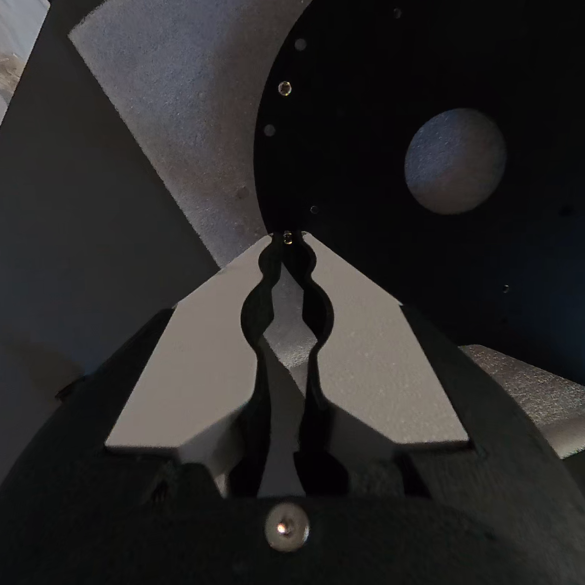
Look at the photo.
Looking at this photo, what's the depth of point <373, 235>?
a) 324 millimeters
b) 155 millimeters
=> b
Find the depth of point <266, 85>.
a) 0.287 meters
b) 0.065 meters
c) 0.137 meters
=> c
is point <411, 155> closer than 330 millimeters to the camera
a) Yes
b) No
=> a
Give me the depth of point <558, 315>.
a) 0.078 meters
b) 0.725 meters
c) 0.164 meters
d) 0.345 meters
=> c
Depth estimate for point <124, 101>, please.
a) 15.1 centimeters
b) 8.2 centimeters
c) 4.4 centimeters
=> a
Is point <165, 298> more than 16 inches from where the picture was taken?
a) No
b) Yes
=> a
